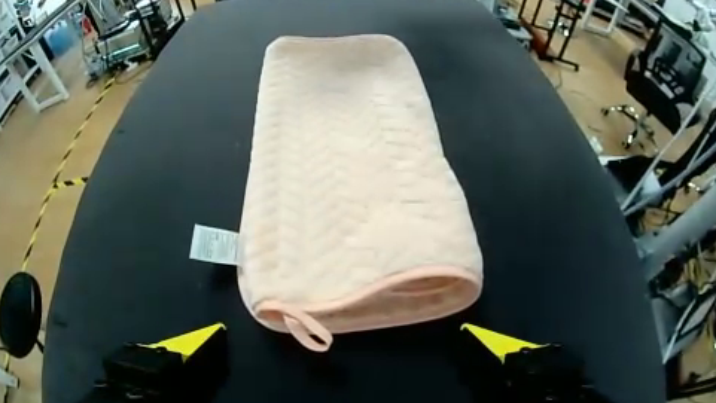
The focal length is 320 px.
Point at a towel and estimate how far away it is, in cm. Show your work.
Position in the image: (355, 192)
Endpoints: (243, 211), (442, 154)
Apparent size = sqrt((442 - 243)^2 + (211 - 154)^2) = 207 px
Physical size: about 16.7 cm
Distance from the camera = focal length * physical size / apparent size = 320 * 16.7 / 207 = 25.8 cm
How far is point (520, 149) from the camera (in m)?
0.315
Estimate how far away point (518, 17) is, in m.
1.844
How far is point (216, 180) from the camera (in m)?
0.302
